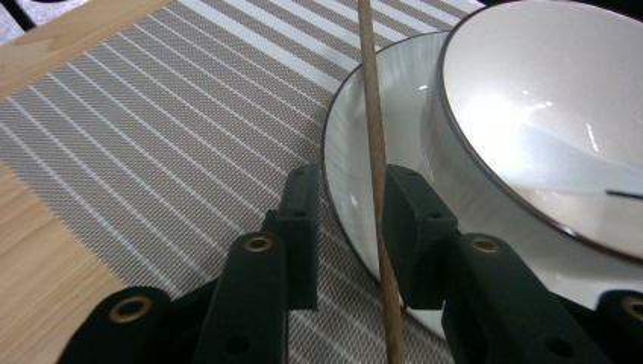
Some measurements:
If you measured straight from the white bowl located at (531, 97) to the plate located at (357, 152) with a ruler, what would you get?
~84 mm
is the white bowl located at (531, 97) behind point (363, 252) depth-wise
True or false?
True
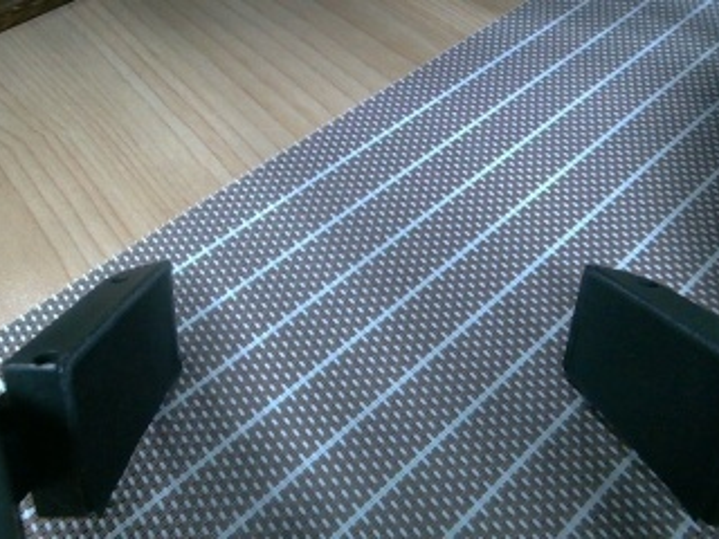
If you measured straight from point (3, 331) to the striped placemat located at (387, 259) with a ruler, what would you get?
~86 mm
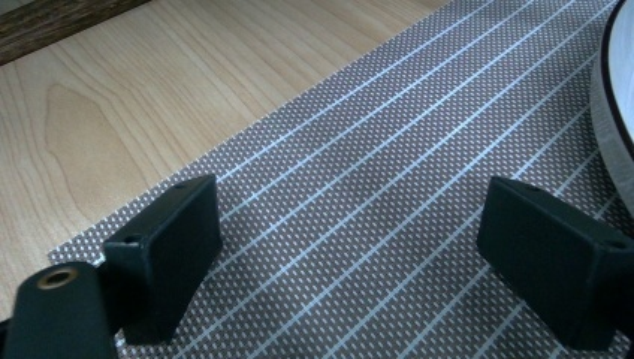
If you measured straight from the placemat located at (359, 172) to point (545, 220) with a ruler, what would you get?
~58 mm
